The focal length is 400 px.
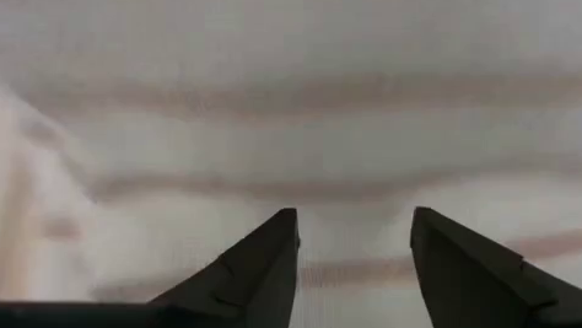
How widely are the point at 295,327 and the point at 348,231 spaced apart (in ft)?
0.109

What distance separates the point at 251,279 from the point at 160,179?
8.2cm

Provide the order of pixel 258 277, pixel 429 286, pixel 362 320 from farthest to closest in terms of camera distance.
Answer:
pixel 362 320 > pixel 429 286 > pixel 258 277

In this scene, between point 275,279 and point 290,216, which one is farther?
point 290,216

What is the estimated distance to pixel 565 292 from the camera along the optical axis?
0.195 feet

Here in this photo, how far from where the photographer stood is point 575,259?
123 mm

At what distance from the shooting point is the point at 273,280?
0.243 ft

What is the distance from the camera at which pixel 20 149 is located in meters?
0.159

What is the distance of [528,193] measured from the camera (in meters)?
0.127

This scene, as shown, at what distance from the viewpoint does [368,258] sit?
4.94 inches

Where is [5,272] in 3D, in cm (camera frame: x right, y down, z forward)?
(-9.6, 3.6, 13.7)

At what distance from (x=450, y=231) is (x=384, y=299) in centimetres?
4.6

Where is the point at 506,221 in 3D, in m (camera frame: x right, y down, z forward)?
(0.070, 0.019, 0.126)

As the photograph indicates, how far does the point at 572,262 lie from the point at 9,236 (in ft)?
0.624

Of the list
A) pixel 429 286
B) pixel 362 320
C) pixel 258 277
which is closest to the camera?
pixel 258 277

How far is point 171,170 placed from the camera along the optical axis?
13.8 centimetres

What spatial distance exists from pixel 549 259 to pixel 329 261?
7.0 cm

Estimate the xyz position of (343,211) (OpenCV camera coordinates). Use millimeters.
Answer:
(17, 16, 130)

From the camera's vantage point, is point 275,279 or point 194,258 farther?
point 194,258

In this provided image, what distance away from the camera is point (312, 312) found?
122mm

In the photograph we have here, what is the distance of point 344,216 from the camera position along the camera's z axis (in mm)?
129

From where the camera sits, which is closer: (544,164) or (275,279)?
(275,279)

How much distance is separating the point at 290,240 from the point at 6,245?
0.113 meters
